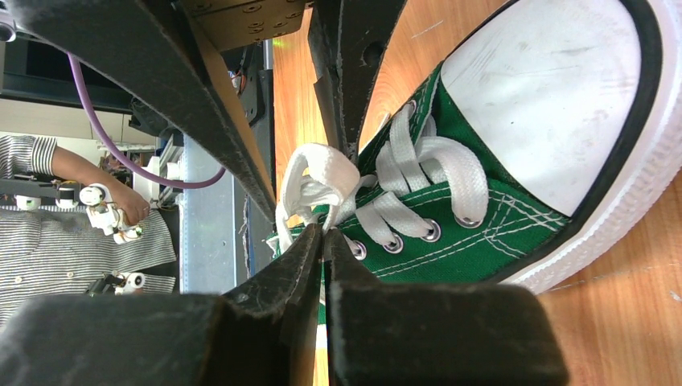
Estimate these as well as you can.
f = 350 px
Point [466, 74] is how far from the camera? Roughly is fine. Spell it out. five inches
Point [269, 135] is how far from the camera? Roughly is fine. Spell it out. fifteen inches
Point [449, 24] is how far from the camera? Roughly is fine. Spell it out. seven inches
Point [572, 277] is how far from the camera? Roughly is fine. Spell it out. five inches
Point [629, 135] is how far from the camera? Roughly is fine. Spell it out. three inches
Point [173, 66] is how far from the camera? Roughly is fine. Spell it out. three inches
